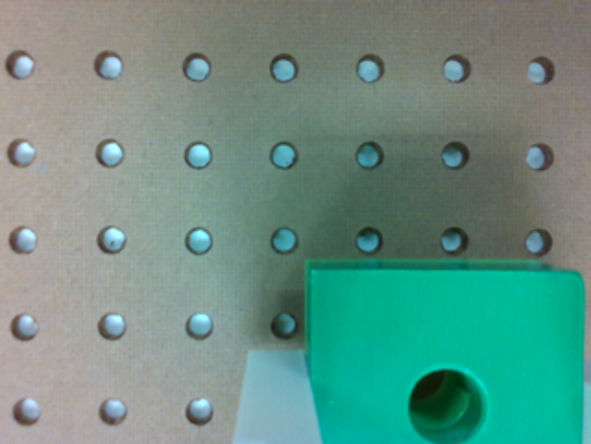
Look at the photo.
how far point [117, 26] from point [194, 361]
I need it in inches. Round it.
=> My estimate is 4 inches.
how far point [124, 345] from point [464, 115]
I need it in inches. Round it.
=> My estimate is 5 inches.
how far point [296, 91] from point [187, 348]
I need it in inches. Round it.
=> My estimate is 3 inches.
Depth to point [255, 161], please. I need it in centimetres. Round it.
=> Approximately 16 centimetres.
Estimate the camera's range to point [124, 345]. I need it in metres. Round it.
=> It's 0.16 metres away.
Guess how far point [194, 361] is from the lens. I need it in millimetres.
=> About 163 millimetres from the camera.
